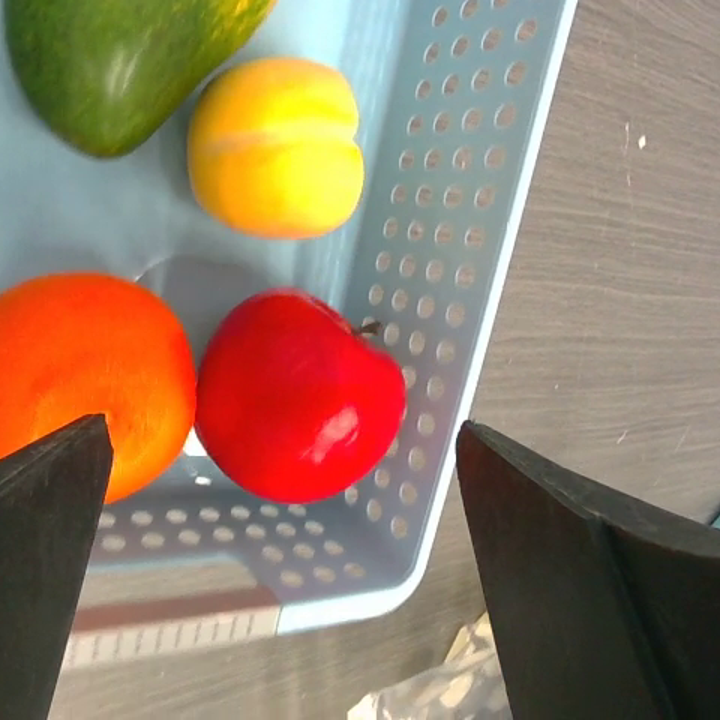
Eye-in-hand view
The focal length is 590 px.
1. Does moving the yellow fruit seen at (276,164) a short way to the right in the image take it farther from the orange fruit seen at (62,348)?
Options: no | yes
yes
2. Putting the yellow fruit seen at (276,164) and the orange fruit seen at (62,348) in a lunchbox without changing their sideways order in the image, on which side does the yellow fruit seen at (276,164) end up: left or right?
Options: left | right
right
